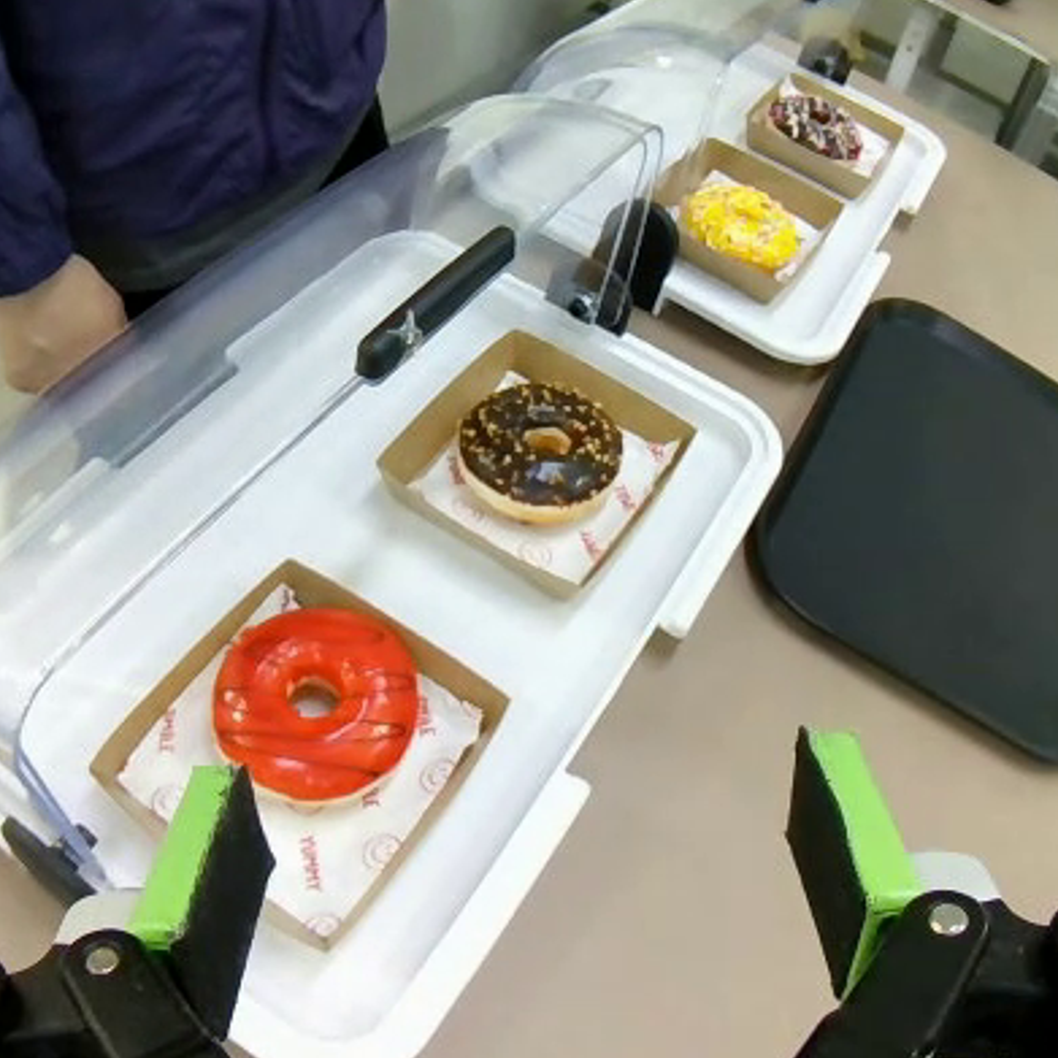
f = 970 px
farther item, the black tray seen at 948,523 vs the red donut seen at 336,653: black tray
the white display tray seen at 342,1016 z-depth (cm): 37
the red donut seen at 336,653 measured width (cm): 9
